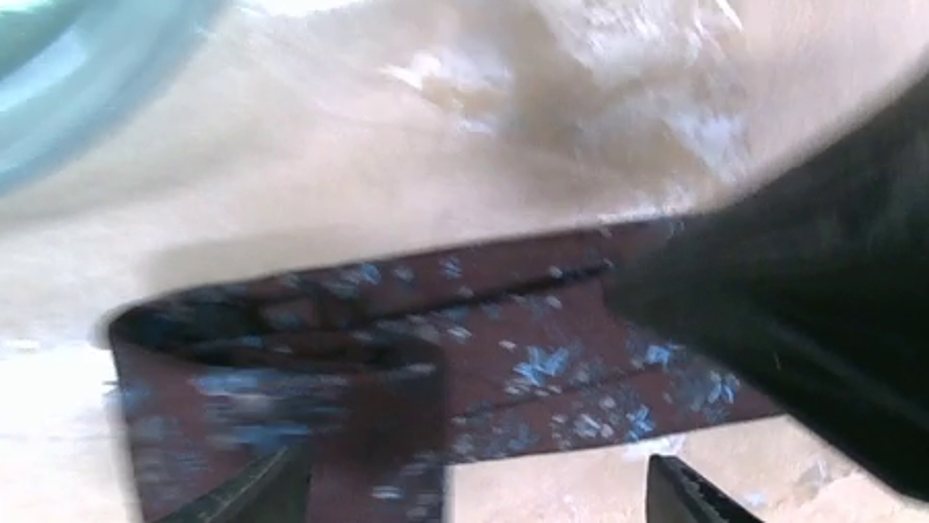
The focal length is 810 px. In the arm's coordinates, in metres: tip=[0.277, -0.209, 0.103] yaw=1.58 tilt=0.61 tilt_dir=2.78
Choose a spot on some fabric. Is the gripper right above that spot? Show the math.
Fabric: at (415, 365)
Going straight down, the gripper lands at: (437, 396)
Gap right in the picture ≈ -0.005 m
Gap up in the picture ≈ 0.008 m
Picture right, in the arm's axes = (cos(yaw), sin(yaw)) = (cos(1.58), sin(1.58)) = (-0.009, 1.000)
Picture up, in the arm's axes = (-sin(yaw), cos(yaw)) = (-1.000, -0.009)
Move = gap right · picture right + gap up · picture up = -0.005 · (-0.009, 1.000) + 0.008 · (-1.000, -0.009) = (-0.008, -0.005) m
Target = tip + move = (0.277, -0.209) + (-0.008, -0.005) = (0.269, -0.214) m
Length of the move = √((-0.008)² + (-0.005)²) = 0.009 m
Lined up (within 0.02 m)? 0.009 < 0.02, so yes
